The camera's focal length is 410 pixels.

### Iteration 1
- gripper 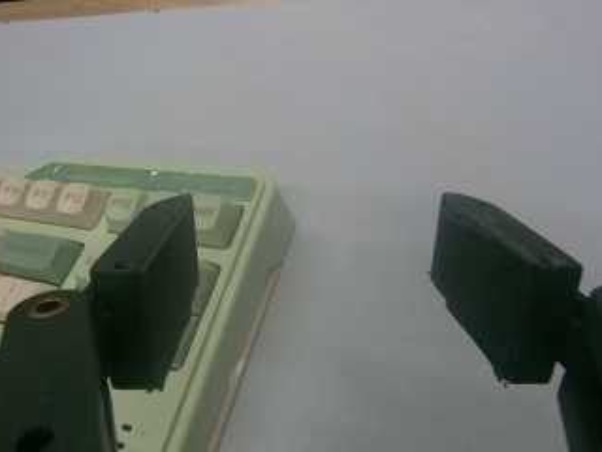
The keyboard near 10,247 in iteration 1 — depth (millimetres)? 165 mm
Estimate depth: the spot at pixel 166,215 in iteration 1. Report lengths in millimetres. 91 mm

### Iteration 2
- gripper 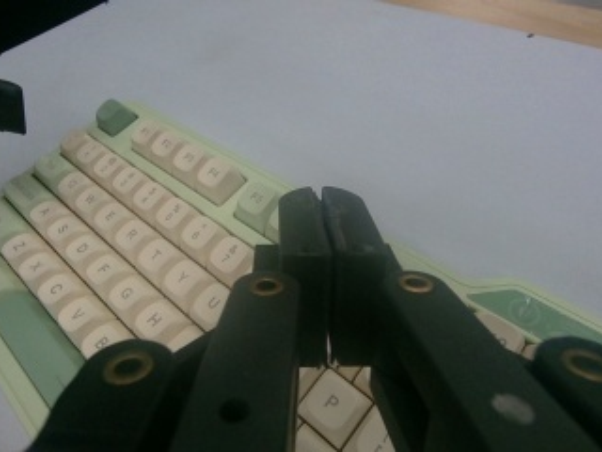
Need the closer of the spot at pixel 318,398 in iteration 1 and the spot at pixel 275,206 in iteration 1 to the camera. The spot at pixel 318,398 in iteration 1
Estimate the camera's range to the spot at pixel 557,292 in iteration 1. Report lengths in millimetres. 72 mm

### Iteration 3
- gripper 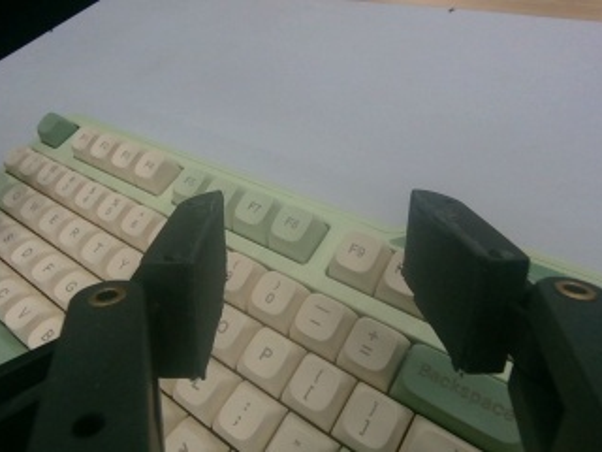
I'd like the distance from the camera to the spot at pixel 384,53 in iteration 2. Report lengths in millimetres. 309 mm
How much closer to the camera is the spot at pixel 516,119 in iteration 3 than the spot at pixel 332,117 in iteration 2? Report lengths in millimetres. 40 mm

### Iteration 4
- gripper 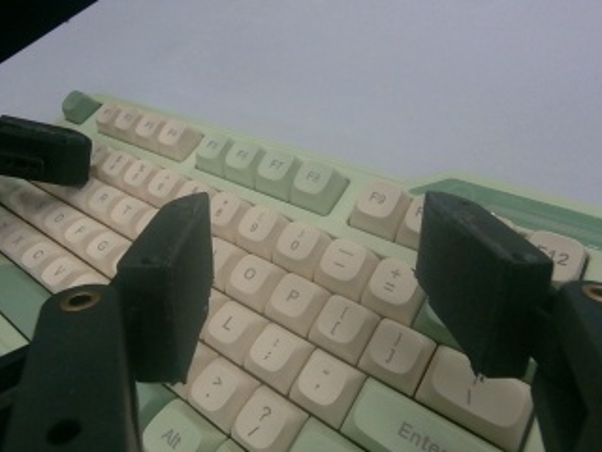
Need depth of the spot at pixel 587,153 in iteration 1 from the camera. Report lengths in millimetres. 187 mm

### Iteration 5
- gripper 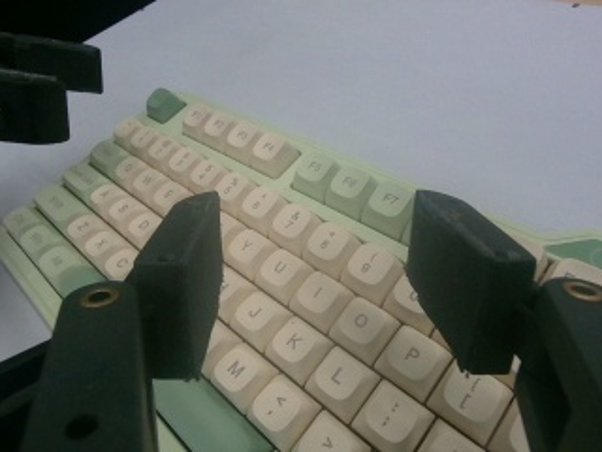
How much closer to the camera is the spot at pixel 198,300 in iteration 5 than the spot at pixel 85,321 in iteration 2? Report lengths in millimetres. 76 mm
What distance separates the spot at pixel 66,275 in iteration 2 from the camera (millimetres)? 174 mm
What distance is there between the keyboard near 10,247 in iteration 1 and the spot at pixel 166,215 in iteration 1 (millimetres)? 118 mm
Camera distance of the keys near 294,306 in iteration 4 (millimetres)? 138 mm
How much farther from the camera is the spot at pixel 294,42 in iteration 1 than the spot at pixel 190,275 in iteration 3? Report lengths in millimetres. 222 mm
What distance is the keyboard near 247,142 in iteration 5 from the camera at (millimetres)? 199 mm
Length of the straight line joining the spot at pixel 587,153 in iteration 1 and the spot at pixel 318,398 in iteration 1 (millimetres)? 160 mm
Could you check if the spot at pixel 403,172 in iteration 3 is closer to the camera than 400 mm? Yes
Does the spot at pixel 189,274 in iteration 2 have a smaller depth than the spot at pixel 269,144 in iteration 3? Yes
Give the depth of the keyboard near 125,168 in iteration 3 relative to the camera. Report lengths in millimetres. 200 mm
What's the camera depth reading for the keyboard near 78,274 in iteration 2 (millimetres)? 176 mm
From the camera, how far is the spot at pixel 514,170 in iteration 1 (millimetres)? 188 mm
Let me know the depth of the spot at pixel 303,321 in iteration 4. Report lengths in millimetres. 135 mm
